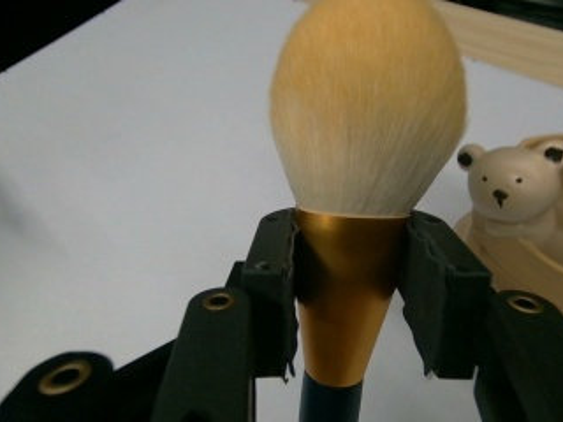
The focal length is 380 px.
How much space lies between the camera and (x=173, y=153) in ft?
1.004

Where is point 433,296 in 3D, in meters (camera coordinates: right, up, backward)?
(0.030, -0.017, -0.073)

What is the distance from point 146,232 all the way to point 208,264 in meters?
0.056

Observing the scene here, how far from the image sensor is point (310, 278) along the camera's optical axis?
9.0 cm

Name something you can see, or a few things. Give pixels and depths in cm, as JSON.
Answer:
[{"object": "dark tapered handle", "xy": [331, 401], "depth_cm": 10.3}]

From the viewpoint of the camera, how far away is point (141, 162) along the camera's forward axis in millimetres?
309

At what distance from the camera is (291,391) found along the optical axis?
0.190 m

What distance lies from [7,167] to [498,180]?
376 millimetres

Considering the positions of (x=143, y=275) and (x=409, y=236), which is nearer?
(x=409, y=236)

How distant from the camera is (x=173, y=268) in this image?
0.810ft

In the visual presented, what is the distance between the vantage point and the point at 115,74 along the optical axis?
0.388 meters

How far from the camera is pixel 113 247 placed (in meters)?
0.268

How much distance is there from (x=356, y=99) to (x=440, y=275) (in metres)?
0.037

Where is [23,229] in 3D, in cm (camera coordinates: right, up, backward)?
(-19.0, -1.4, -29.6)

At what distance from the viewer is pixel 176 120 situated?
32.8 centimetres

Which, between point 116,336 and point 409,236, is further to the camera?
point 116,336

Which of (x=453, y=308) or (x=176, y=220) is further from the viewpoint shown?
(x=176, y=220)

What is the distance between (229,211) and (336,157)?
0.189 m
